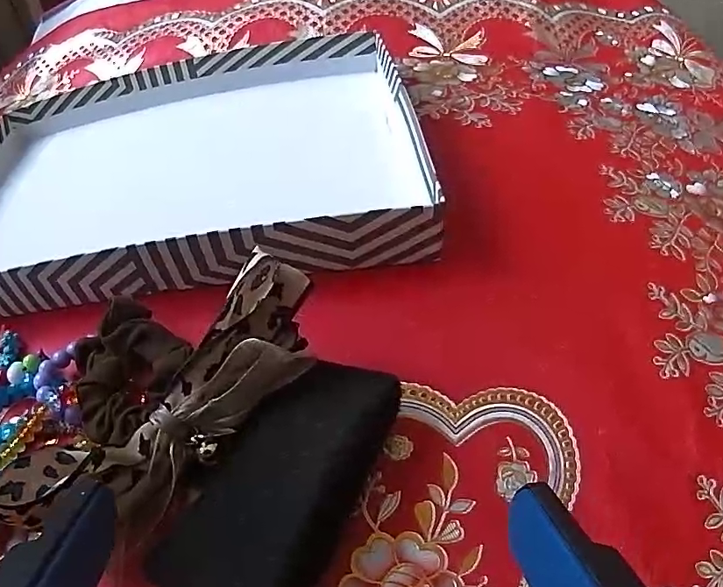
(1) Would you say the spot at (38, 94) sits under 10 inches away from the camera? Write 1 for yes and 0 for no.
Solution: 0
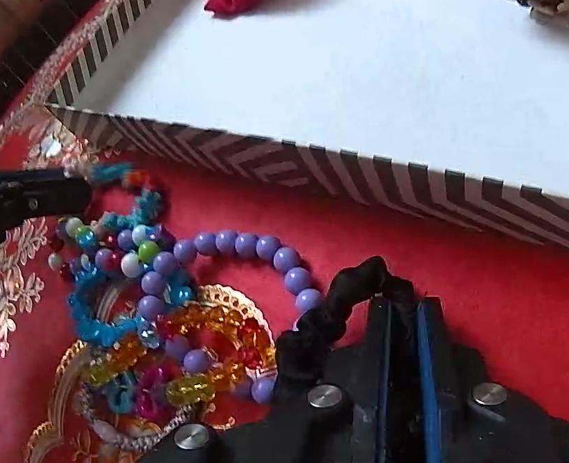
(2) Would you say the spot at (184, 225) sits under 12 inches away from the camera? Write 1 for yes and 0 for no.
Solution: 1
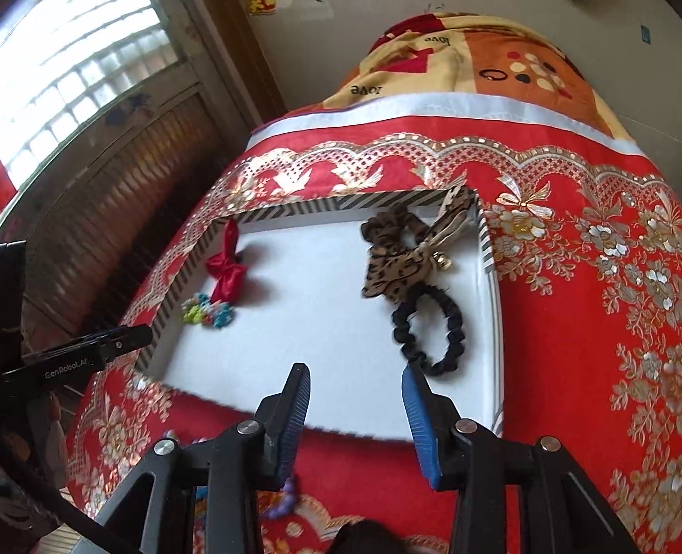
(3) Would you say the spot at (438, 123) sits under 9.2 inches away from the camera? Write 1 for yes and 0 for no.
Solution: 0
